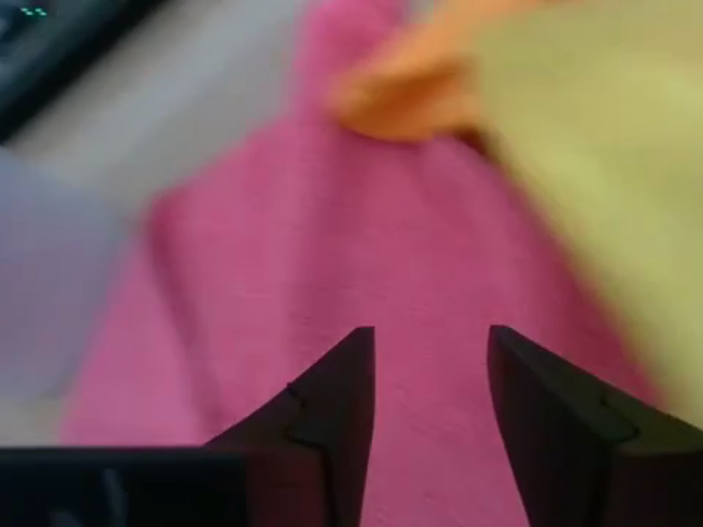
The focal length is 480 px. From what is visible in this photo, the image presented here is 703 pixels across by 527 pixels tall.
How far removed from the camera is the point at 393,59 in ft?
0.524

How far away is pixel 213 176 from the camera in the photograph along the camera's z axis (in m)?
0.199

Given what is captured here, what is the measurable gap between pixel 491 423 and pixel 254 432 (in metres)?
0.092

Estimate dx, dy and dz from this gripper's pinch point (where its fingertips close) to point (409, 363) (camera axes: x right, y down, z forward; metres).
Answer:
(-0.001, 0.011, 0.039)

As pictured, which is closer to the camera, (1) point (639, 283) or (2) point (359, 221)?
(1) point (639, 283)

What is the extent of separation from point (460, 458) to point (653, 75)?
12.1 centimetres

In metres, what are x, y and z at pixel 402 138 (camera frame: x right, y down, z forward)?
(0.018, -0.044, 0.167)

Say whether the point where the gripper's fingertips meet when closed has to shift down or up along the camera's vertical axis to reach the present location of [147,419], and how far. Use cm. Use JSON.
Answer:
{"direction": "down", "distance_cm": 3.4}

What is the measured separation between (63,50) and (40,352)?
160 millimetres

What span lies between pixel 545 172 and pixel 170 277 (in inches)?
5.55

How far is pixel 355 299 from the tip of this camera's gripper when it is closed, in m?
0.054

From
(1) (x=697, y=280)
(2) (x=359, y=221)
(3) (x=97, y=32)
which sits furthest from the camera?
(3) (x=97, y=32)

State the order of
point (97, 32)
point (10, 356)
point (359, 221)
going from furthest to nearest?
point (97, 32), point (10, 356), point (359, 221)

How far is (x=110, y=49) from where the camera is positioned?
0.267m

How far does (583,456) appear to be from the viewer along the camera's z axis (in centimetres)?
6.0

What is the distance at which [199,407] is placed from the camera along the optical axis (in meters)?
0.164

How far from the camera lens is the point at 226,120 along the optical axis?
0.721 ft

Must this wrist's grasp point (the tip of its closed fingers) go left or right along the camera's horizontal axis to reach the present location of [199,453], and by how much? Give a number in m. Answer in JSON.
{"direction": "left", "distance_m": 0.030}

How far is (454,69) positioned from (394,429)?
11.5 cm

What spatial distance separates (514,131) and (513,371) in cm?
7.5

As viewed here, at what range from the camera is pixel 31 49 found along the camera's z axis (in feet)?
0.861

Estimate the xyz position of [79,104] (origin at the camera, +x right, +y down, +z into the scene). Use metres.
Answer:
(-0.144, -0.085, 0.265)

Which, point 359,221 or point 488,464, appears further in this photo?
point 359,221

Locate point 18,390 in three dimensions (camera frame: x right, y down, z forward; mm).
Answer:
(-142, 54, 212)

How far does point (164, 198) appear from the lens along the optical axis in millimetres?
203

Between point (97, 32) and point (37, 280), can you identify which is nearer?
point (37, 280)

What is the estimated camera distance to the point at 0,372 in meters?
0.200
